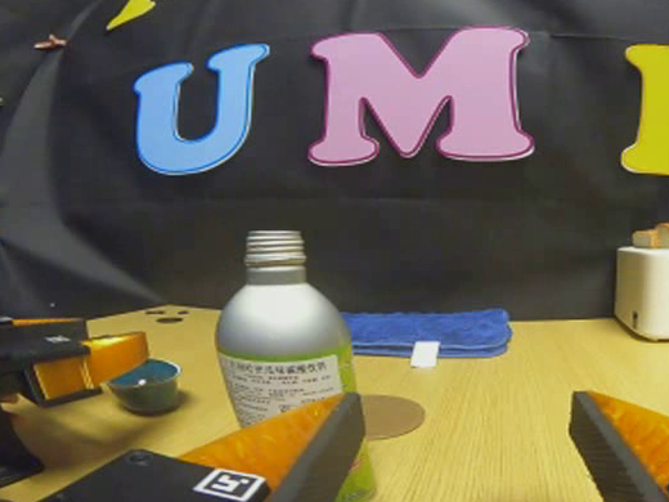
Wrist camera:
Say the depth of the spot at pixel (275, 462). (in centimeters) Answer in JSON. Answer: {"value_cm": 10.1}
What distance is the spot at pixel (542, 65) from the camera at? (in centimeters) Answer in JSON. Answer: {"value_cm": 53.0}
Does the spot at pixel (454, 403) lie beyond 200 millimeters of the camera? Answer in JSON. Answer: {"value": true}
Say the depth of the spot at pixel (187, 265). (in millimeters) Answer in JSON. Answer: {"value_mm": 777}
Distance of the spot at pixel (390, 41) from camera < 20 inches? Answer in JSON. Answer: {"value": false}
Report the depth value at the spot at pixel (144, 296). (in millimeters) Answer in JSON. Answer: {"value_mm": 778}
